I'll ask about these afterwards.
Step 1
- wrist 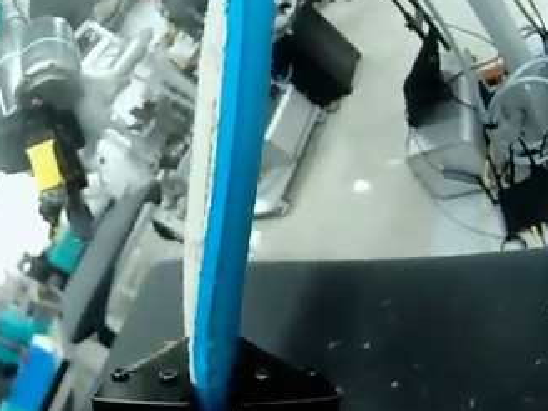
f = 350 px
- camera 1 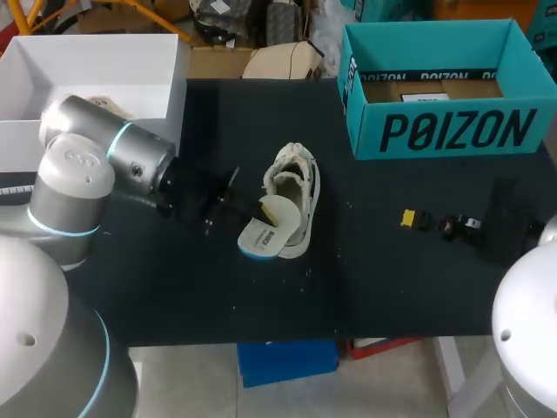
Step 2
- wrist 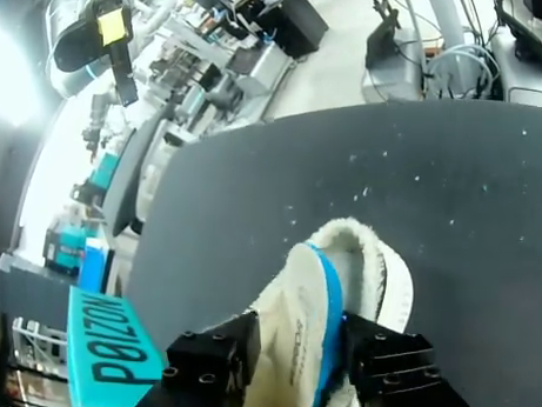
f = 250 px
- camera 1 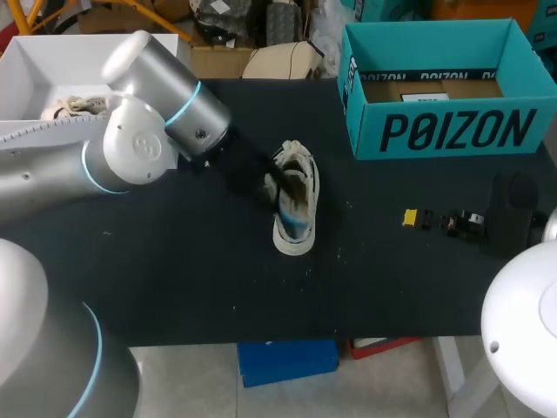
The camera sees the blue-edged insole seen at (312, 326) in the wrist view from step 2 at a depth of 0.10 metres.
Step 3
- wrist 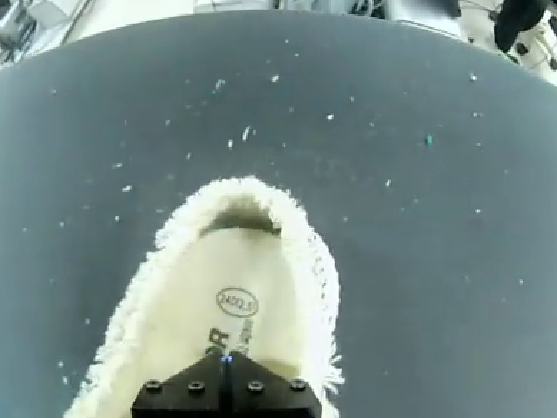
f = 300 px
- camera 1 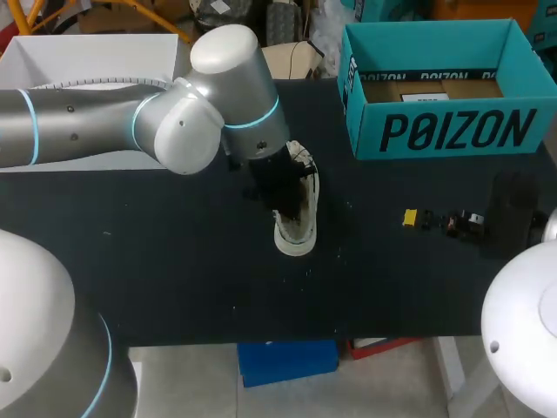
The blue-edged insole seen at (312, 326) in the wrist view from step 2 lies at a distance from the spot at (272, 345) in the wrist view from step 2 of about 0.03 metres.
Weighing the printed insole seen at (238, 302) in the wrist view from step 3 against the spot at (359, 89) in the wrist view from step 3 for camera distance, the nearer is the printed insole seen at (238, 302) in the wrist view from step 3.
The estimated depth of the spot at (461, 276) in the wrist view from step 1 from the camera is 0.20 metres.
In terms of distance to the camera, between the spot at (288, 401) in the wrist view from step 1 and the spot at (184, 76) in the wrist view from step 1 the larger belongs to the spot at (184, 76) in the wrist view from step 1.
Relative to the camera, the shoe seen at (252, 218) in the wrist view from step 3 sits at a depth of 0.10 metres.
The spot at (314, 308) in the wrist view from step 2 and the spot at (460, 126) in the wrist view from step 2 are 0.18 metres apart.
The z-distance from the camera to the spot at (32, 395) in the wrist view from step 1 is 0.99 metres.
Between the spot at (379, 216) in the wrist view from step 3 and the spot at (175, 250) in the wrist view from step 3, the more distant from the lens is the spot at (379, 216) in the wrist view from step 3.
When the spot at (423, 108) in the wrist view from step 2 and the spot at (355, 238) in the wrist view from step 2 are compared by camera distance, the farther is the spot at (423, 108) in the wrist view from step 2.
